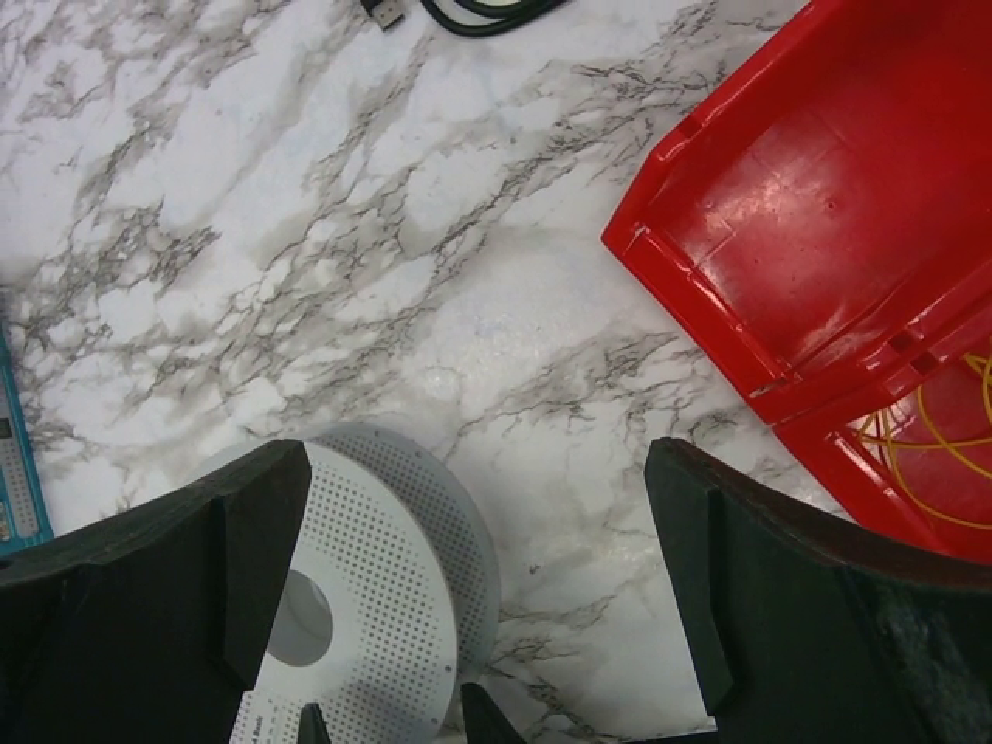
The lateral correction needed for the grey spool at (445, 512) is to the left.
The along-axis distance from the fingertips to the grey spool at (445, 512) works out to 9.3cm.
